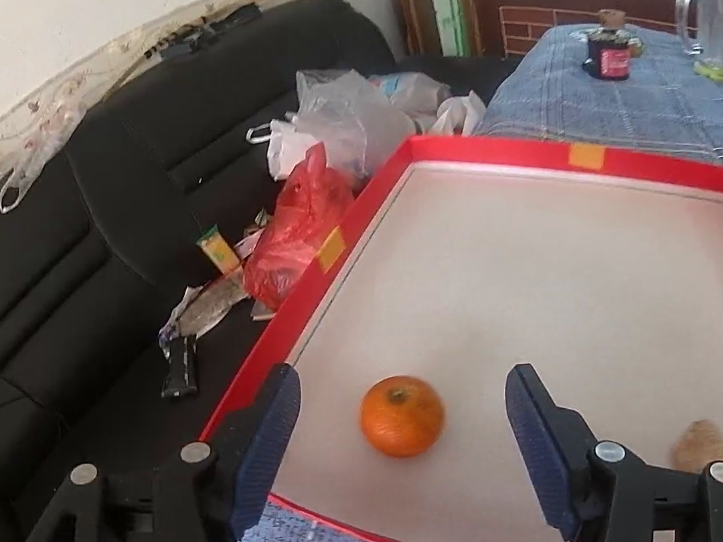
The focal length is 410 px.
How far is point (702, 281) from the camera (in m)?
0.187
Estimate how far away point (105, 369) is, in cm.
66.7
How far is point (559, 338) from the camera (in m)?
0.177
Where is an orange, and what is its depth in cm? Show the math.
Position in the image: (401, 413)
Opposite edges: (359, 416), (444, 416)
Span in the image = 444 - 359 = 85 px
Actual span: about 2.9 cm
Depth = focal length * actual span / span in the image = 410 * 2.9 / 85 = 14.0 cm
